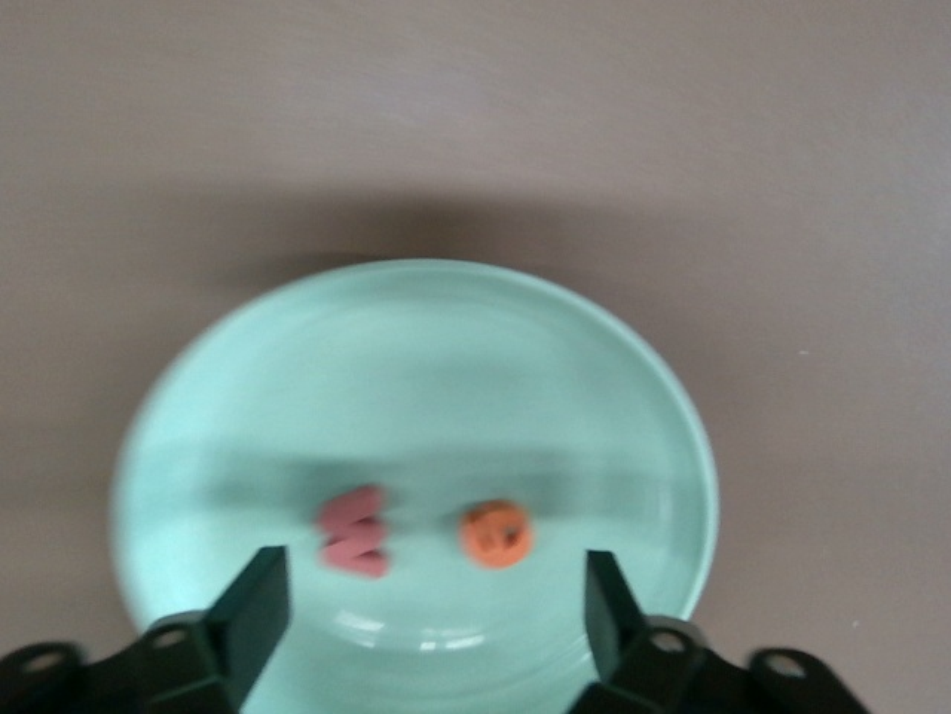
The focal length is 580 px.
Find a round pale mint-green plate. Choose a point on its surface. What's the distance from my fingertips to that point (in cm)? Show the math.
Where the fingertips would meet: at (441, 568), depth ≈ 16.4 cm
Round pale mint-green plate: at (456, 386), depth ≈ 20.0 cm
Forward = object depth − fingertip depth = 20.0 − 16.4 = 3.6 cm
Right of the fingertips ≈ 0.3 cm
Down from the fingertips ≈ -5.0 cm
Distance = √(forward² + right² + down²) = √(3.6² + 0.3² + (-5.0)²) = 6.2 cm
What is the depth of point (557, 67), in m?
0.177
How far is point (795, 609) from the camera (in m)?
0.245
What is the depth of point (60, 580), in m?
0.217
